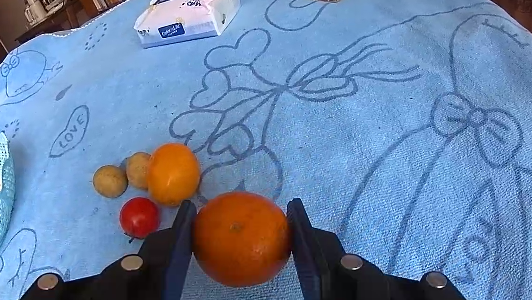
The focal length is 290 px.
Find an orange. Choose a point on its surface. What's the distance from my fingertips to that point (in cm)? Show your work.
Where the fingertips would meet: pixel (244, 212), depth ≈ 12.9 cm
Orange: pixel (241, 237), depth ≈ 9.7 cm
Ahead = object depth - fingertip depth = 9.7 - 12.9 = -3.2 cm
Right of the fingertips ≈ -0.1 cm
Down from the fingertips ≈ 0.0 cm
Straight-line distance = sqrt(ahead^2 + right^2 + down^2) = sqrt((-3.2)^2 + (-0.1)^2 + 0.0^2) = 3.2 cm
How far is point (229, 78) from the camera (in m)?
0.27
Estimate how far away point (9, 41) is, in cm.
365.8
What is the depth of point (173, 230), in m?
0.10
